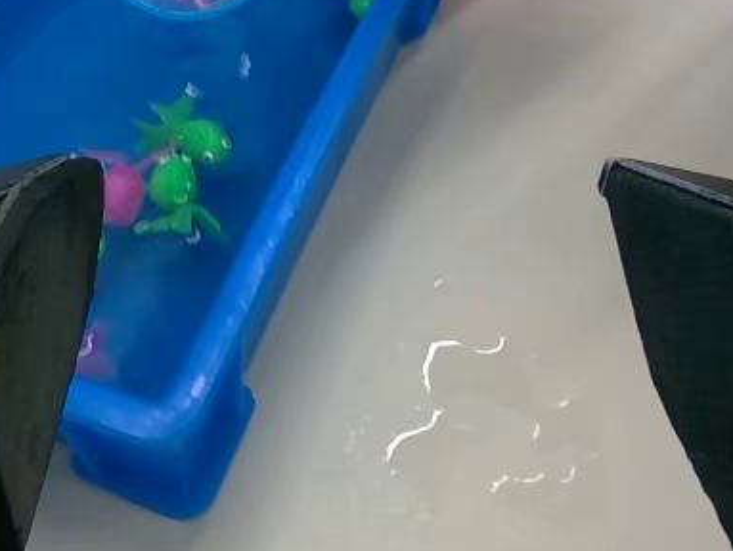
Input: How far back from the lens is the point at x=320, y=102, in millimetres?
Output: 222 mm
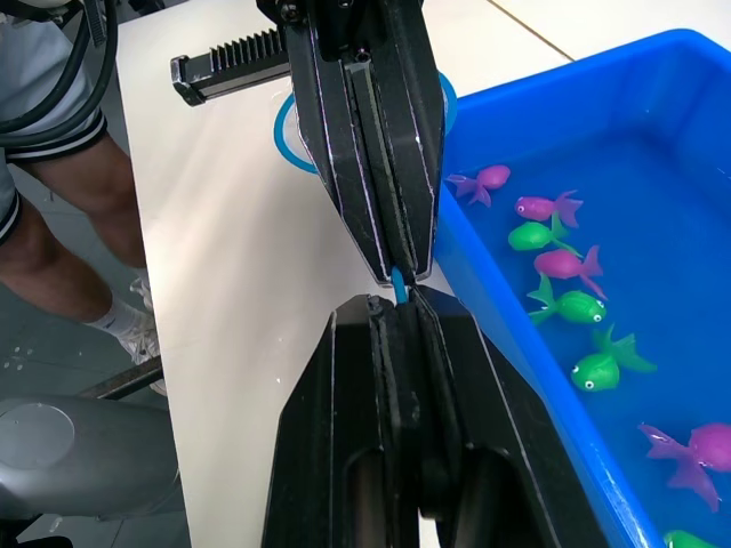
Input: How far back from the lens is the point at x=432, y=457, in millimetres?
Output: 62 mm
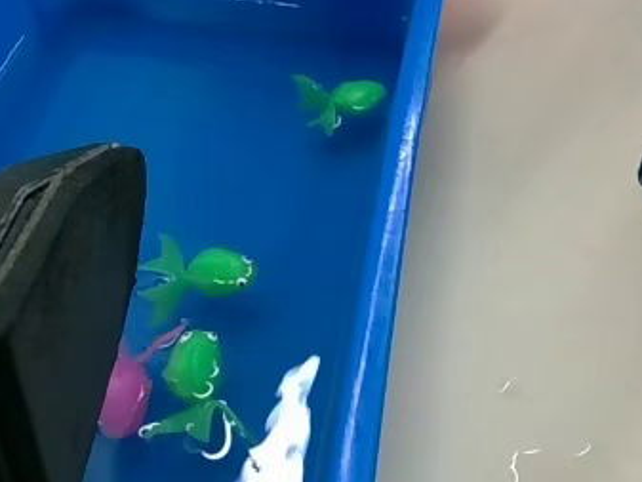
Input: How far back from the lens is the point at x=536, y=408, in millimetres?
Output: 249 mm
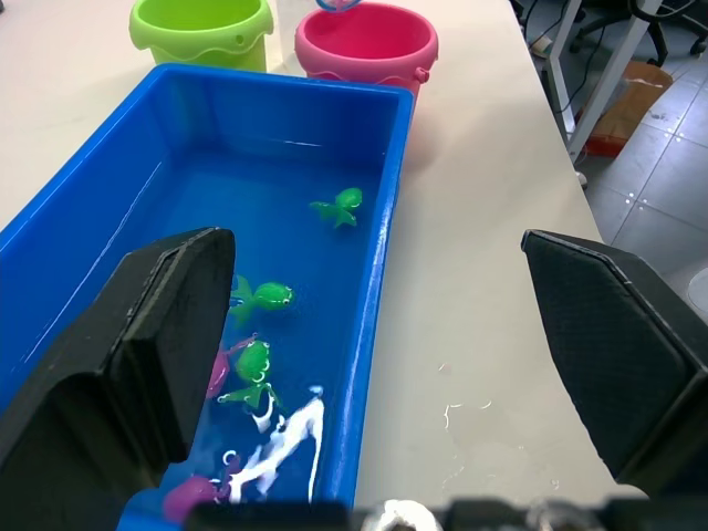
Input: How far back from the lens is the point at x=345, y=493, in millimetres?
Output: 147 mm
